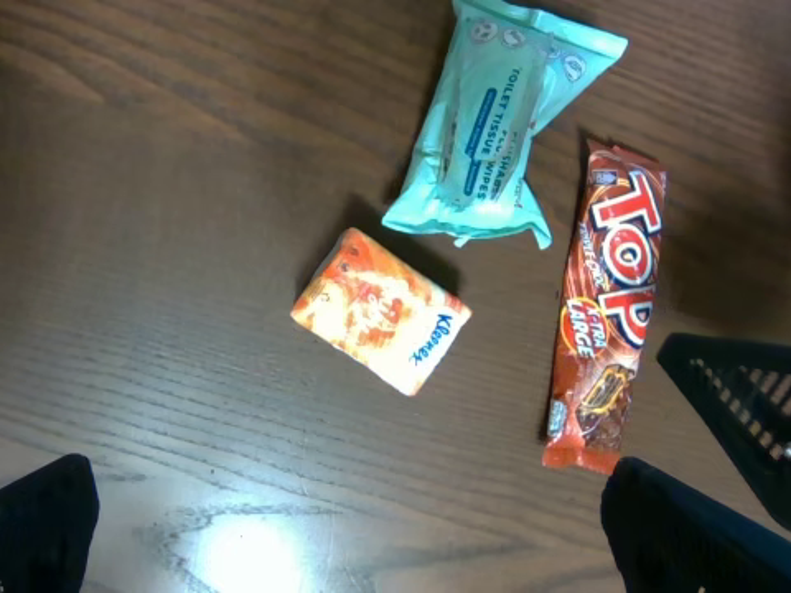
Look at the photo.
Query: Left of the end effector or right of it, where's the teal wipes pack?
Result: I'm going with right.
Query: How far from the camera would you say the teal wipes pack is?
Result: Estimated at 24.3 cm.
